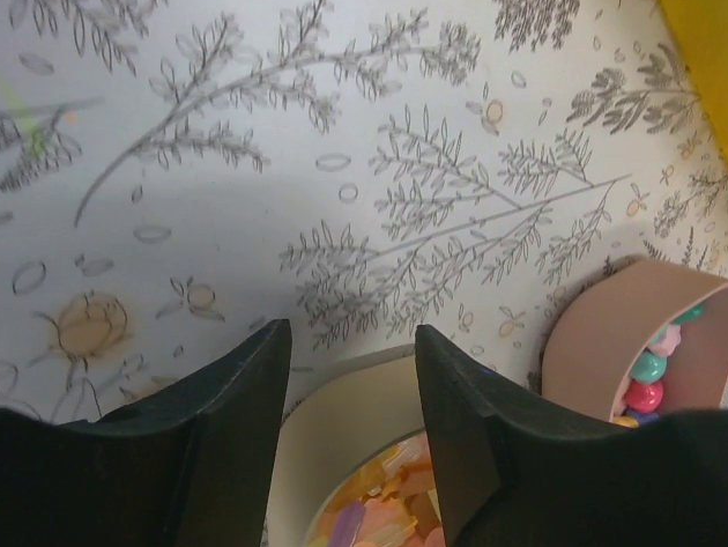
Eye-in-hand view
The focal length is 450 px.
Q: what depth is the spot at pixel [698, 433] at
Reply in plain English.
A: The spot at pixel [698, 433] sits 3.3cm from the camera.
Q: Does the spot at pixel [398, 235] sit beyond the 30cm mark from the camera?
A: no
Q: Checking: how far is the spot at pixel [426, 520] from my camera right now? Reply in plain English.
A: The distance between the lens and the spot at pixel [426, 520] is 18.0cm.
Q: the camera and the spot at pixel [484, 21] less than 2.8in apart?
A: no
